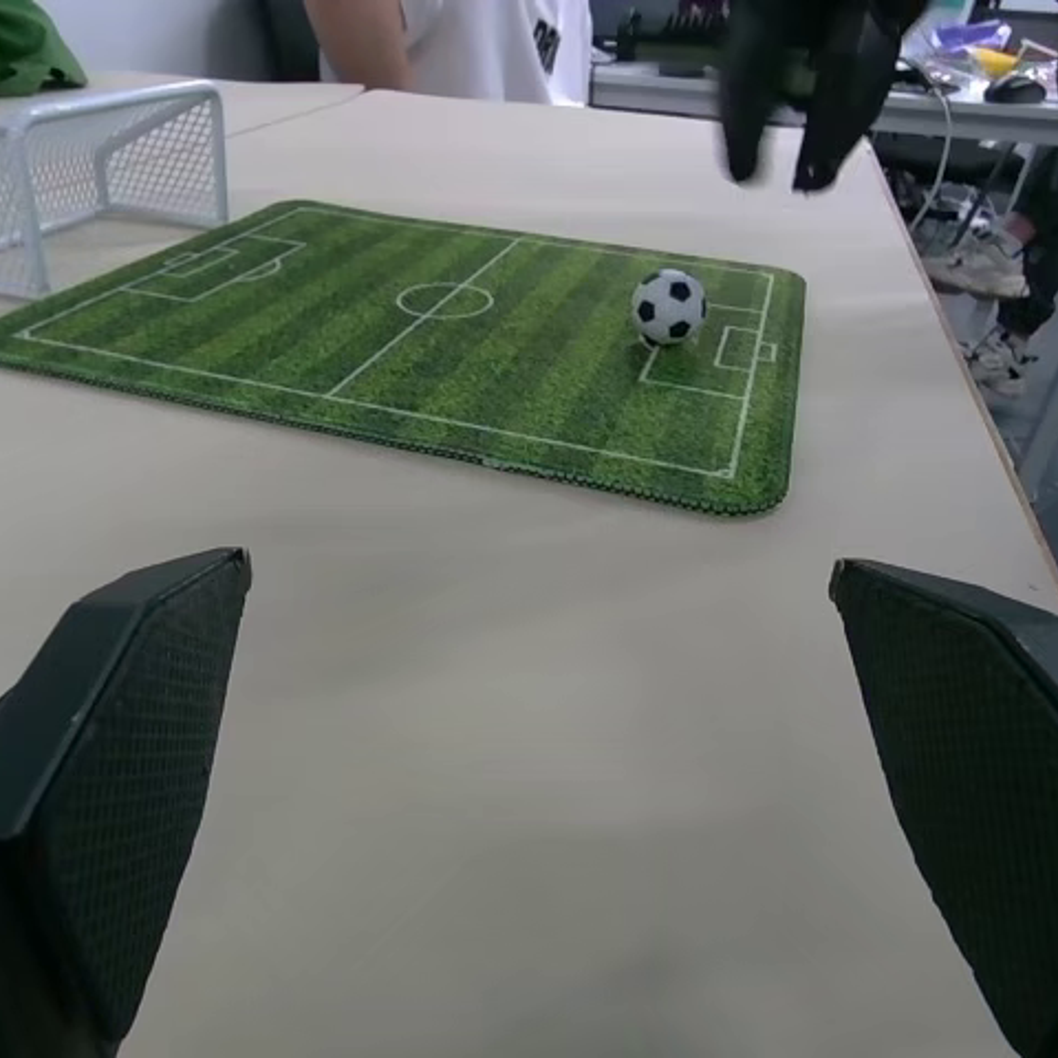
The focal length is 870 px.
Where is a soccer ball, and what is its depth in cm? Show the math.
Pixel: (671, 305)
Opposite edges: (667, 270), (667, 342)
Size in pixels = 342 − 270 = 72 px
Real size ≈ 2.1 cm
Depth = focal length × real size ÷ size in pixels = 870 × 2.1 ÷ 72 = 25.4 cm
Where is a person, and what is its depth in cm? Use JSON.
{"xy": [441, 45], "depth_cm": 101.7}
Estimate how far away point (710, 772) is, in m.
0.128
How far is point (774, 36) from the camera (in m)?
0.217
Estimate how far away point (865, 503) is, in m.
0.196
